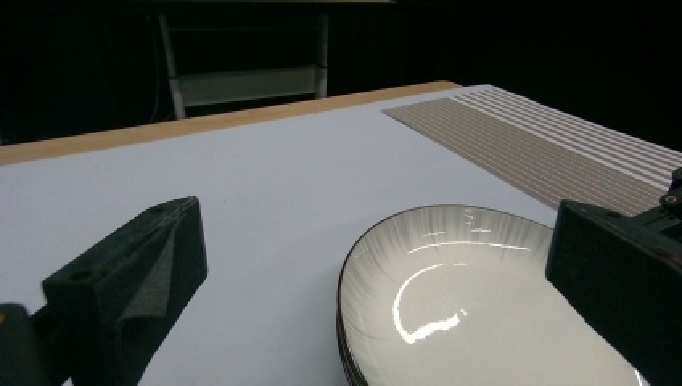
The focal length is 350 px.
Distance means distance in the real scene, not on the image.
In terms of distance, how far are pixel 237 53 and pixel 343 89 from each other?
1.992 feet

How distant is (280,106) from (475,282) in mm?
414

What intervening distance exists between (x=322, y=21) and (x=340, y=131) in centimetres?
138.0

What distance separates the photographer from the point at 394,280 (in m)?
0.235

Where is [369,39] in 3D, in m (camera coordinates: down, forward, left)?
(-0.777, 1.761, -0.150)

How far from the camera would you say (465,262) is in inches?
10.02

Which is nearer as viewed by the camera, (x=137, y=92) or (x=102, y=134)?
(x=102, y=134)

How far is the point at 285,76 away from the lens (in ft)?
5.615

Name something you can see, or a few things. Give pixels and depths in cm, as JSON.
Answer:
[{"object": "plates", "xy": [473, 296], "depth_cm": 23.6}]

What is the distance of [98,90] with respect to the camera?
1361 mm

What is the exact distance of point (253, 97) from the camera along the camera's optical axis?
1684mm

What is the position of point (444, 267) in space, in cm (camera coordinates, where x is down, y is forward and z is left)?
(5.4, 25.0, -7.6)

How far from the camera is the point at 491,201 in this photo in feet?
1.146

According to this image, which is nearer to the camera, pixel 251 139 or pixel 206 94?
pixel 251 139

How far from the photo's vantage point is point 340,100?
1.958 feet

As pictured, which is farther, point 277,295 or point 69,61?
point 69,61

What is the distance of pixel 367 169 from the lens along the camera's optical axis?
0.384 metres

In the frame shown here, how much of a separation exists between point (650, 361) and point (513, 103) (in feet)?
1.994
